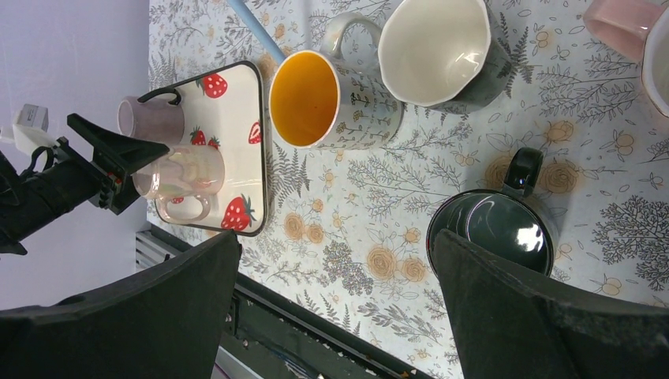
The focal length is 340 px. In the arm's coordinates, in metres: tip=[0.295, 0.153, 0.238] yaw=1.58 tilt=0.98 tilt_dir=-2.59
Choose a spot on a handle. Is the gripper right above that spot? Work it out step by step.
Handle: at (618, 20)
Where the gripper would land: (453, 204)
Offset right in the picture ≈ 0.094 m
Offset up in the picture ≈ 0.110 m
Picture right, in the arm's axes = (cos(yaw), sin(yaw)) = (cos(1.58), sin(1.58)) = (-0.009, 1.000)
Picture up, in the arm's axes = (-sin(yaw), cos(yaw)) = (-1.000, -0.009)
Move = offset right * picture right + offset up * picture up = 0.094 * (-0.009, 1.000) + 0.110 * (-1.000, -0.009) = (-0.111, 0.093) m
Goal = tip + move = (0.295, 0.153) + (-0.111, 0.093) = (0.184, 0.246) m
Length of the move = sqrt((-0.111)^2 + 0.093^2) = 0.145 m
Lined up (within 0.02 m)? 0.145 >= 0.02, so no
